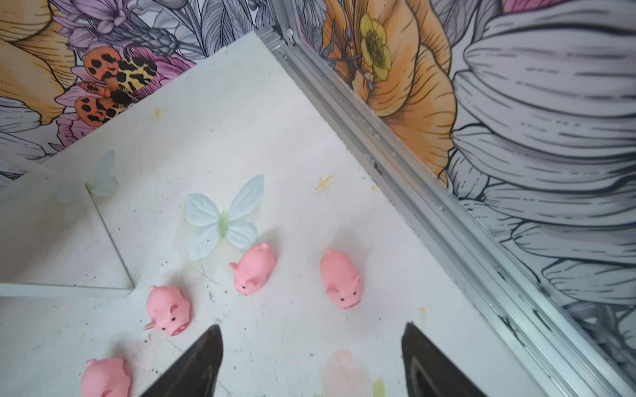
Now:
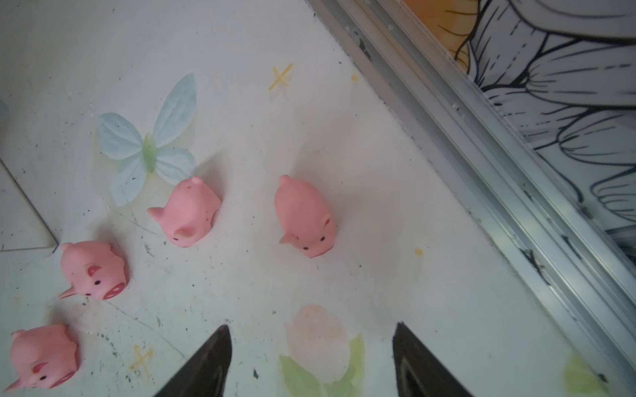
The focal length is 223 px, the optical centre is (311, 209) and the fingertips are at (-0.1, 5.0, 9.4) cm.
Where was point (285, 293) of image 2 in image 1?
[321, 339]
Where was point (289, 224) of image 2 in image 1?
[332, 280]
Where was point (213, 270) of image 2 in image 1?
[263, 316]
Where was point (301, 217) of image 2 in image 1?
[341, 276]
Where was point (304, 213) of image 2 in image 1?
[343, 273]
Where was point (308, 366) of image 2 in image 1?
out of view
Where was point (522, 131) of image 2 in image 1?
[489, 229]
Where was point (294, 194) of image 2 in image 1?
[335, 259]
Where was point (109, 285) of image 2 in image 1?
[179, 323]
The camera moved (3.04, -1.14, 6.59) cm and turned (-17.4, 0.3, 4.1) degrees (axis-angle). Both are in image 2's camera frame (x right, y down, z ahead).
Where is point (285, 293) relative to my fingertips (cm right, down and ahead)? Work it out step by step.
Match in image 1: (321, 339)
Lens distortion: small
With the camera's turn undone = (321, 339) rotated by (17.4, -0.3, -4.1) degrees = (325, 259)
Parallax in x = 325 - 285 = 40 px
Pixels from centre = 325 - 311 = 14 px
Depth = (focal length · move right - pixels from centre · move ahead) / parallax = (223 · 3.04 - 14 · 6.59) / 40 = (677.92 - 92.26) / 40 = 585.66 / 40 = 14.6 cm
Right of the camera ≈ -1.7 cm
Down from the camera ≈ 5.2 cm
From the fingertips = (right, down, depth) - fingertips = (-1.7, 5.2, 14.6) - (-0.1, 5.0, 9.4) = (-1.6, 0.2, 5.2) cm
Between the fingers? no
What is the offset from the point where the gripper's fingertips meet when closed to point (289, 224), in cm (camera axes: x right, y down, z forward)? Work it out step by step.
Match in image 1: (332, 280)
Lens distortion: small
With the camera's turn undone = (332, 280) rotated by (17.4, -0.3, -4.1) degrees = (332, 209)
Parallax in x = 332 - 289 = 43 px
Pixels from centre = 332 - 311 = 21 px
Depth = (focal length · move right - pixels from centre · move ahead) / parallax = (223 · 3.04 - 21 · 6.59) / 43 = (677.92 - 138.39) / 43 = 539.53 / 43 = 12.5 cm
Right of the camera = (x - centre x) · depth / focal length = (289 - 311) · 12.5 / 223 = -1.2 cm
Down from the camera = (y - centre y) · depth / focal length = (224 - 209) · 12.5 / 223 = 0.8 cm
From the fingertips = (right, down, depth) - fingertips = (-1.2, 0.8, 12.5) - (-0.1, 5.0, 9.4) = (-1.1, -4.2, 3.1) cm
Between the fingers? no
